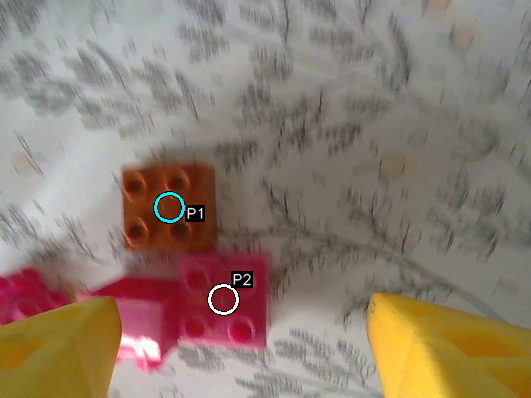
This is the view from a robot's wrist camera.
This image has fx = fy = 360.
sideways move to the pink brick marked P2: 6 mm left.
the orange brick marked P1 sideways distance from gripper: 26 mm left.
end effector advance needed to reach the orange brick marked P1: 43 mm.
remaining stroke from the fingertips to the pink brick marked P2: 24 mm.
